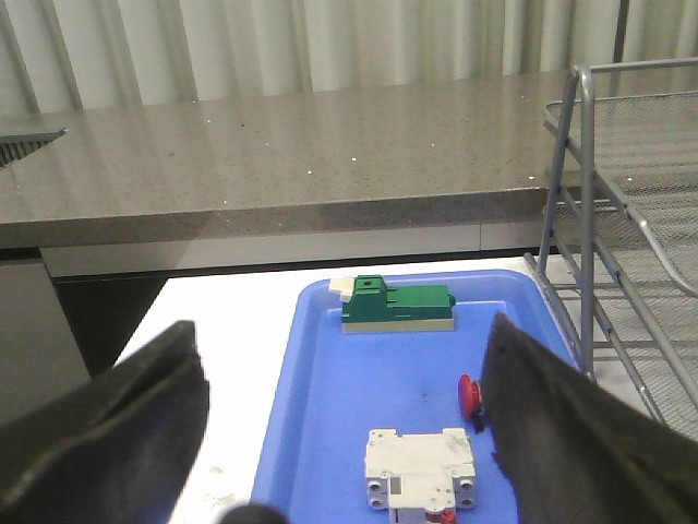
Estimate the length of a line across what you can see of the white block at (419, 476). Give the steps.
True size ≈ 7.5 cm
Edges: (365, 477), (475, 475)
Apparent size = √((475 - 365)² + (477 - 475)²) = 110 px
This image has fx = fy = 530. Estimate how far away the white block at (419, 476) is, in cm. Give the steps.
Depth = focal length × true size / apparent size = 530 × 7.5 / 110 = 36.1 cm
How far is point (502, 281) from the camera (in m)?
0.596
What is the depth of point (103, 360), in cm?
80.8
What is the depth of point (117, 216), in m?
0.692
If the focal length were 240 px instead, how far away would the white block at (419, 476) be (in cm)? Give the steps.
Depth = focal length × true size / apparent size = 240 × 7.5 / 110 = 16.4 cm
